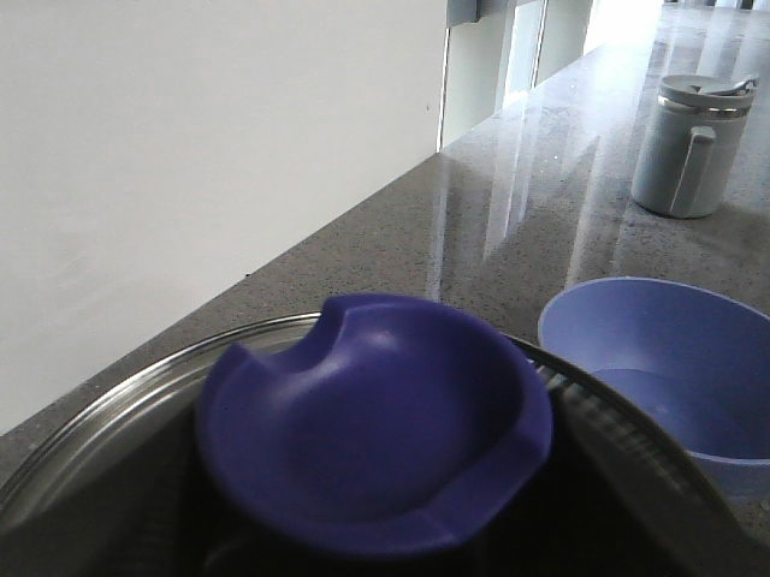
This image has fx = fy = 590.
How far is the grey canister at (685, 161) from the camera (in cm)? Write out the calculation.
Real span ~ 14.0 cm
Edges: (669, 215), (711, 77)
Span in the image = sqrt((711 - 669)**2 + (215 - 77)**2) = 144 px
Distance = focal length * real span / span in the image = 590 * 14.0 / 144 = 57.4 cm
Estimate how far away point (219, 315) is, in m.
0.435
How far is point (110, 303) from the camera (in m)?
0.372
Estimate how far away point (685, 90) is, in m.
0.565
